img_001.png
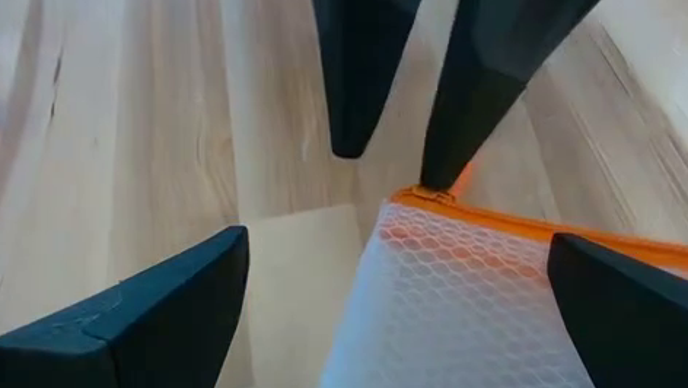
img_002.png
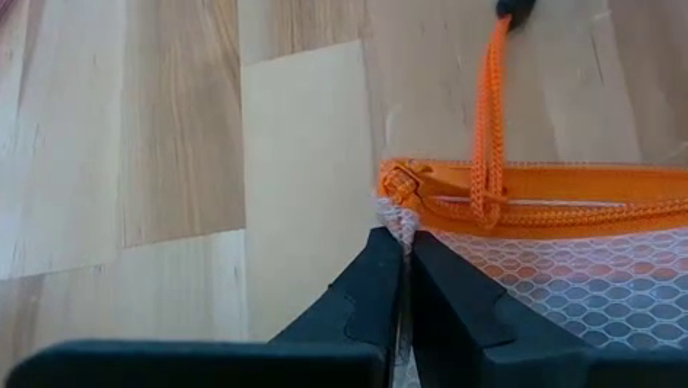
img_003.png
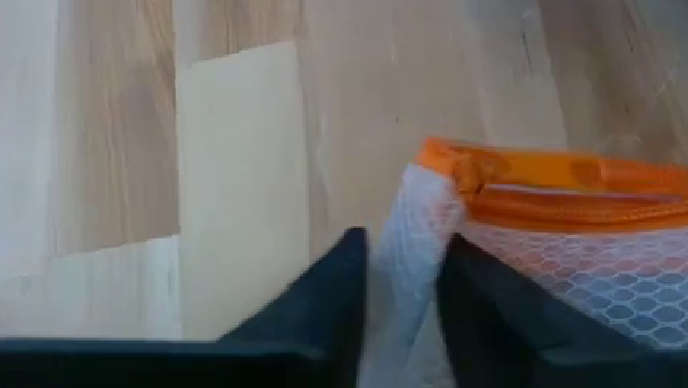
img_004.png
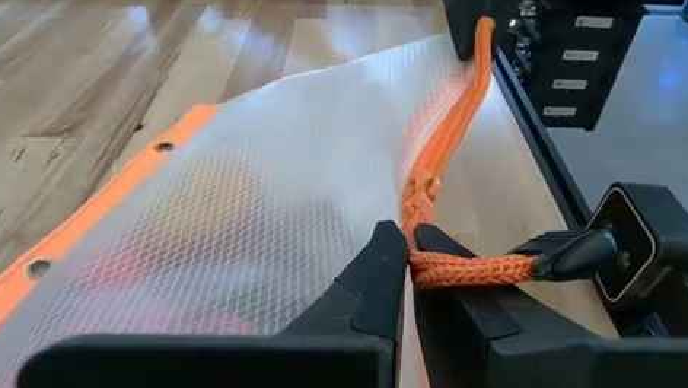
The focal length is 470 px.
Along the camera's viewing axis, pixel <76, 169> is 310 mm out.
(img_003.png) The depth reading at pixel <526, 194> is 109 mm.
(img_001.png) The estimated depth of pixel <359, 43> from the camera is 141 mm.
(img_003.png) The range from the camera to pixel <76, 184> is 147 mm.
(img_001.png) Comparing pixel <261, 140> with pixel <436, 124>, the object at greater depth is pixel <261, 140>.
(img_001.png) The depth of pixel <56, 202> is 175 mm.
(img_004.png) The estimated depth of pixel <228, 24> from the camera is 495 mm.
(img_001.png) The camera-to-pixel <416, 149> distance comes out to 179 mm.
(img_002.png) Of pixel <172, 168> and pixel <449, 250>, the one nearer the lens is pixel <449, 250>.
